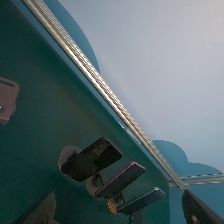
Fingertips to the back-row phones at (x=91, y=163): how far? Looks like 8.3in.
